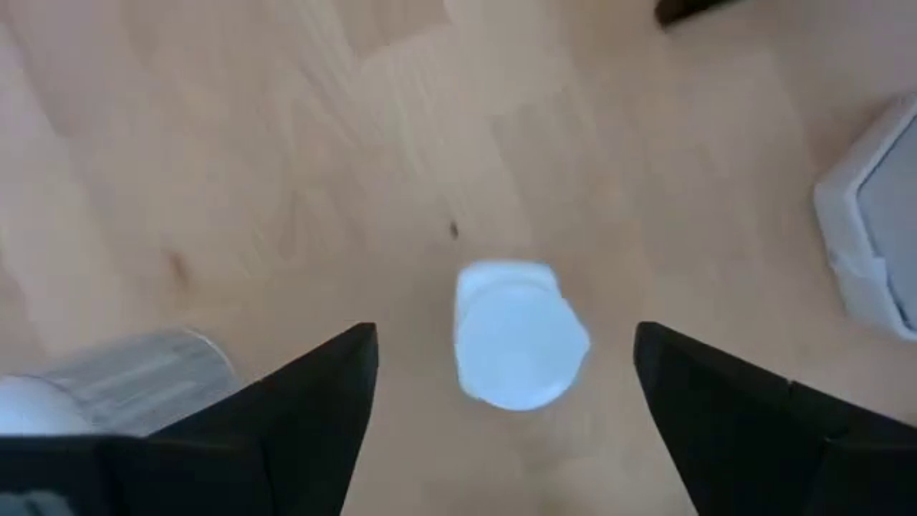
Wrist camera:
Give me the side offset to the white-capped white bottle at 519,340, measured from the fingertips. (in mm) Right 6 mm
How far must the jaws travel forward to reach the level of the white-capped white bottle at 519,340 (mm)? 22 mm
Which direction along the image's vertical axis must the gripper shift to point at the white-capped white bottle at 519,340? Down
